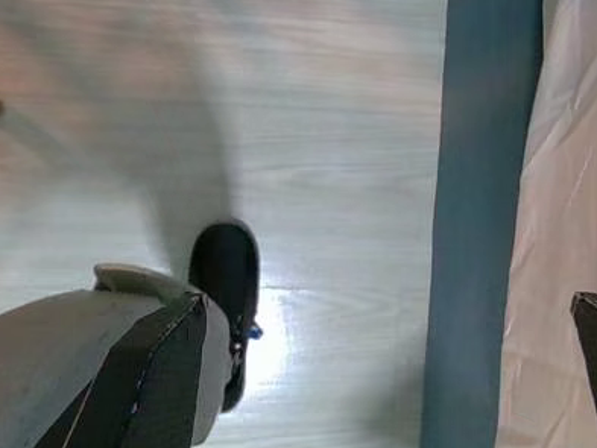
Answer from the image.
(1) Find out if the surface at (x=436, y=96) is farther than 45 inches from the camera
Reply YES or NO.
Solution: NO
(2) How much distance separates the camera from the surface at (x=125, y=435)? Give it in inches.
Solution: 3.0
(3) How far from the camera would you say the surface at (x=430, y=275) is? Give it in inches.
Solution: 24.6
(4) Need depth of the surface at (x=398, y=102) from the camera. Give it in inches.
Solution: 24.3
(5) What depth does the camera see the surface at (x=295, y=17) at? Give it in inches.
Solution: 23.8
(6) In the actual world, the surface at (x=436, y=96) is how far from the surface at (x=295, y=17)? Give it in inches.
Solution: 6.3
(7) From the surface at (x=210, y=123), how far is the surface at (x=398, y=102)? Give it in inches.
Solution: 7.4
